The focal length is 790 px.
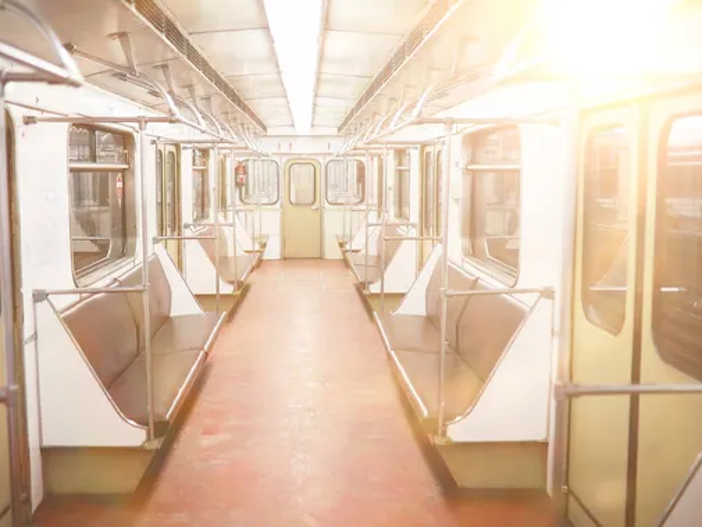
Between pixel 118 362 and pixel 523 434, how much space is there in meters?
2.57

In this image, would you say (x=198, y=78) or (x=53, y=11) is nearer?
(x=53, y=11)

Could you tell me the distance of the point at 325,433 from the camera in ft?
16.7

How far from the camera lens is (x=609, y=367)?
336 cm

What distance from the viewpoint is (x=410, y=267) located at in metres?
9.02

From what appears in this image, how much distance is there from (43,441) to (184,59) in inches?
104

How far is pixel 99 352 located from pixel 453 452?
7.01ft

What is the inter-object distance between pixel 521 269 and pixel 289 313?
5.02m

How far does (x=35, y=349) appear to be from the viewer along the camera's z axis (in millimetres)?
3849

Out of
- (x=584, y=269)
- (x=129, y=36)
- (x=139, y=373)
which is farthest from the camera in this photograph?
(x=139, y=373)

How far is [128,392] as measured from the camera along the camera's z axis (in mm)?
4687

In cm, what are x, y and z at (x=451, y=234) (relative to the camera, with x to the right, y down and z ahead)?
(85, -25, 668)

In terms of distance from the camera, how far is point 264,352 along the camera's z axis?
24.1ft

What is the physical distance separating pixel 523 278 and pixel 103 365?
2540 mm

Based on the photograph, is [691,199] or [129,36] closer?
[129,36]

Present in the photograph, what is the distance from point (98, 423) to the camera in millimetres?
3996

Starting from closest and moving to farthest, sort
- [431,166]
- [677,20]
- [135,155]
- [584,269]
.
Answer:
1. [677,20]
2. [584,269]
3. [135,155]
4. [431,166]

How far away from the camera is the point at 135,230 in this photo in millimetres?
6229

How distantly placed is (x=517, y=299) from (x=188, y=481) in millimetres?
2134

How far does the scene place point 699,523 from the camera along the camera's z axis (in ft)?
7.04

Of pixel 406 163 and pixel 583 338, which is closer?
pixel 583 338

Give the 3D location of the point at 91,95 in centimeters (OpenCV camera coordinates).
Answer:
(-160, -104, 481)

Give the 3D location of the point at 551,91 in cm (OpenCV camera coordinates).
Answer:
(102, -88, 403)
